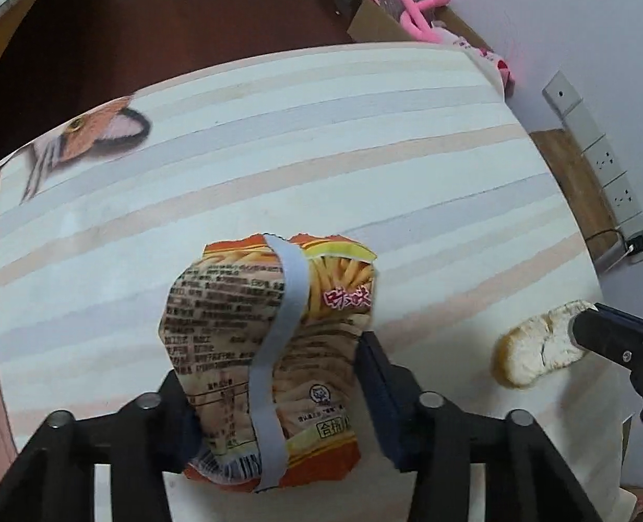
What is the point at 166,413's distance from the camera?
0.071 metres

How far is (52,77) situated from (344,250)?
1237 millimetres

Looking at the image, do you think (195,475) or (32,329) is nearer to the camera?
(195,475)

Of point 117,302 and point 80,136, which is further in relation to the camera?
point 80,136

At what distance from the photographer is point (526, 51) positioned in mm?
512

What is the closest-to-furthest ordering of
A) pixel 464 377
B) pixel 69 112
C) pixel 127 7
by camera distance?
pixel 464 377
pixel 69 112
pixel 127 7

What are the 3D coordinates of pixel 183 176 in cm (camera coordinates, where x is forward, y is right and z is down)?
(15.5, -7.2, -4.5)

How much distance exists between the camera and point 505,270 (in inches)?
6.48

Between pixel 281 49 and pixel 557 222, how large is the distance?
33.82 inches

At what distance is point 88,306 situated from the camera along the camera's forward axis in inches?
5.08

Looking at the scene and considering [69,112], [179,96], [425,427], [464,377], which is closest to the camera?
[425,427]

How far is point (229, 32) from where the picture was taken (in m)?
0.772

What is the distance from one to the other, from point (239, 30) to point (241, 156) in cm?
91.9

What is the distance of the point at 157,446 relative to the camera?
0.203 feet

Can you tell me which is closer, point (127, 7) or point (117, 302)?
point (117, 302)

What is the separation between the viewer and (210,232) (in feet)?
0.487

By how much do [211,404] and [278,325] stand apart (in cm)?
2.9

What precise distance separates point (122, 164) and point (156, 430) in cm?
15.1

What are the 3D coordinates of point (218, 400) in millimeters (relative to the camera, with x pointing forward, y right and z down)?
(78, -27, 38)

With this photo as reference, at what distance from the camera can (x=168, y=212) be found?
0.488 feet

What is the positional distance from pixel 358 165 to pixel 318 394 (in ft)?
0.403

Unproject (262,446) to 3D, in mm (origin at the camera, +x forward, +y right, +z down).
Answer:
(80, -16, 53)

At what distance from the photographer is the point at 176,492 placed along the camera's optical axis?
4.36 inches
